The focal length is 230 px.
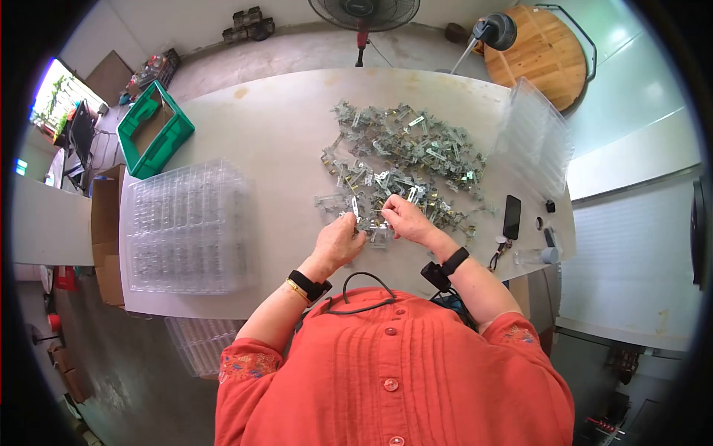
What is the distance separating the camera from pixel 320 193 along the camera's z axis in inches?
26.99

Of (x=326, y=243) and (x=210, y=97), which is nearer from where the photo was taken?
(x=326, y=243)

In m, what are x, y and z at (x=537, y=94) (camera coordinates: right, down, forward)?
(0.775, -0.599, 0.637)

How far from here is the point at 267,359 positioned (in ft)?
0.984

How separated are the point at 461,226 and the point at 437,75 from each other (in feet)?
2.247

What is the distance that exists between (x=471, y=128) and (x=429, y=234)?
612 mm

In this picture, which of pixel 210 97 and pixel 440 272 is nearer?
pixel 440 272

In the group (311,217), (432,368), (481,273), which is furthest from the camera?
(311,217)

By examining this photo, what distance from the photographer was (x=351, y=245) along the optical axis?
438 millimetres

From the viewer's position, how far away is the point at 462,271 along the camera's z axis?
0.395m

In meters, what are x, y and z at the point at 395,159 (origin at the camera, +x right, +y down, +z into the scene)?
(0.115, -0.235, 0.713)

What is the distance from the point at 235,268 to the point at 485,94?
1206 millimetres

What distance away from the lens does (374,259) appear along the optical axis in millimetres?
681

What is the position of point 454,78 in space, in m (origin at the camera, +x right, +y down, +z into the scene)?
(0.435, -0.708, 0.822)

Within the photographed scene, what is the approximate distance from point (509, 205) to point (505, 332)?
64.7cm

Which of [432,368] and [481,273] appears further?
[481,273]

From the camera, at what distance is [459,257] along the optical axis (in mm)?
404

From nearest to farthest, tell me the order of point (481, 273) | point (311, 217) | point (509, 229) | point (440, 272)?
point (481, 273) < point (440, 272) < point (311, 217) < point (509, 229)

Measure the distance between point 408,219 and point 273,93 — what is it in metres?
0.716

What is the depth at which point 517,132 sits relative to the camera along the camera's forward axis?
643 millimetres

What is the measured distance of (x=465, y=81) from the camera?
2.727 feet

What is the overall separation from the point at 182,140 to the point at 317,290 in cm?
82.5

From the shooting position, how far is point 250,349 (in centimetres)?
29.3
